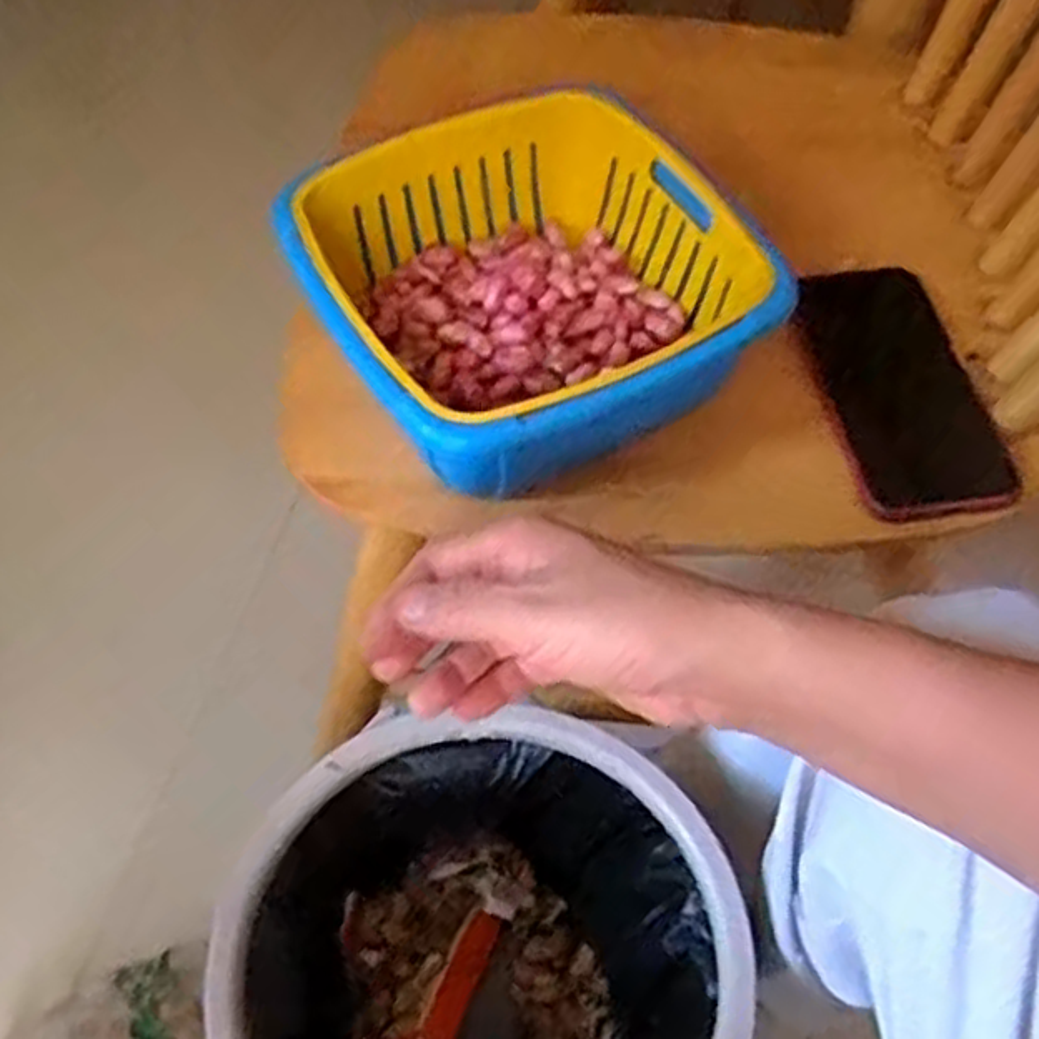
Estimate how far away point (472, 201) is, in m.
0.49
